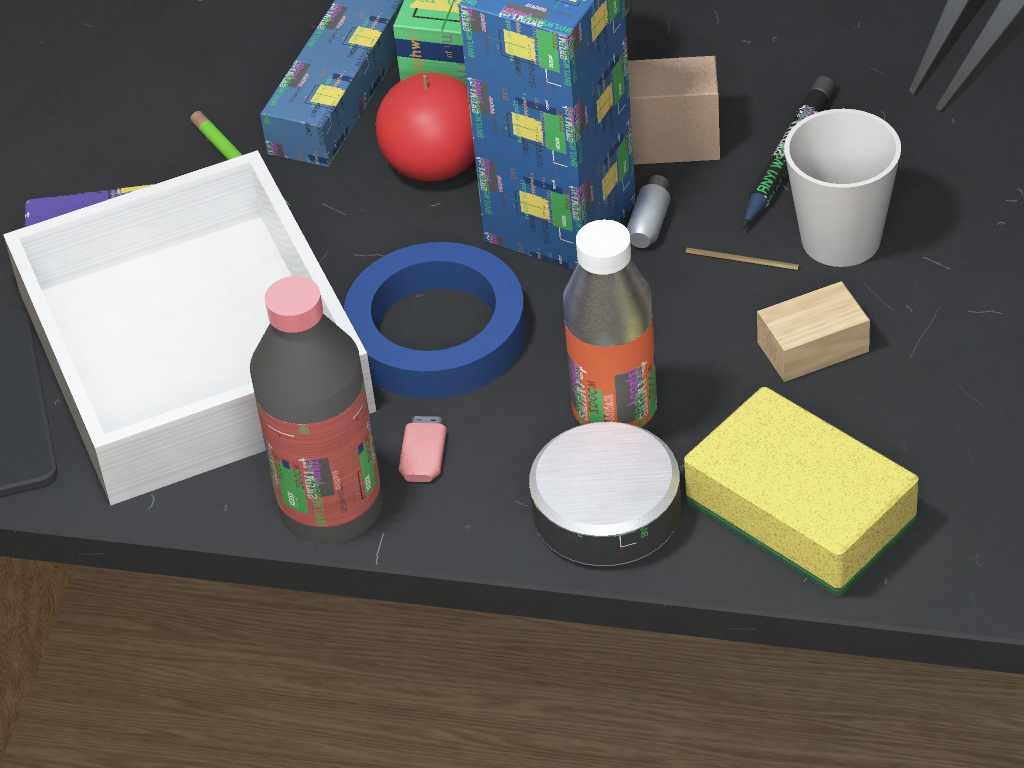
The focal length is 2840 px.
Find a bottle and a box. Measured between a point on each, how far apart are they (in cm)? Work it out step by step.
Bottle: at (610, 331), depth ≈ 158.5 cm
Box: at (548, 119), depth ≈ 167.7 cm
Difference across the image ≈ 13.1 cm
Depth difference = 167.7 - 158.5 = 9.2 cm
Distance = √(difference across the image² + depth difference²) = √(13.1² + 9.2²) = 16.0 cm
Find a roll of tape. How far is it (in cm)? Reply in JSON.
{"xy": [438, 273], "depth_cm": 175.1}
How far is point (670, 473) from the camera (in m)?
1.598
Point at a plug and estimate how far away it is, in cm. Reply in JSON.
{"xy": [649, 212], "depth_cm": 176.5}
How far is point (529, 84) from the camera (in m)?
1.664
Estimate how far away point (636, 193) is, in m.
1.806
